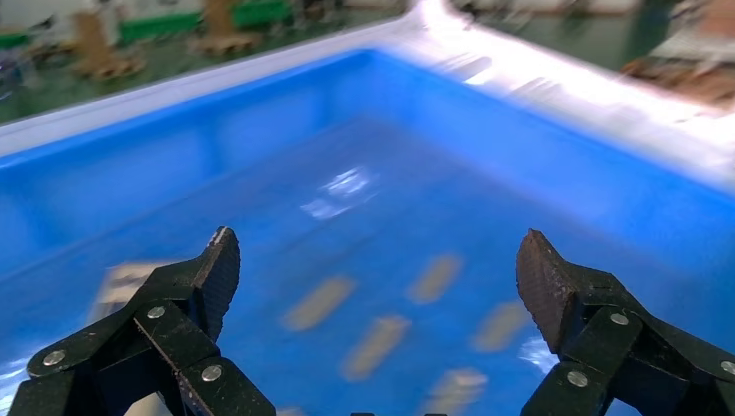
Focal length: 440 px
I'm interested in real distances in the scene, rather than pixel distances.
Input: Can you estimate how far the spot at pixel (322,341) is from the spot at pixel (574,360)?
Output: about 0.175 metres
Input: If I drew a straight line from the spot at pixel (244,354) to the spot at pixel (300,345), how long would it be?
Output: about 0.031 metres
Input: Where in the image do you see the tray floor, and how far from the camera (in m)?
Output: (352,235), 0.323 metres
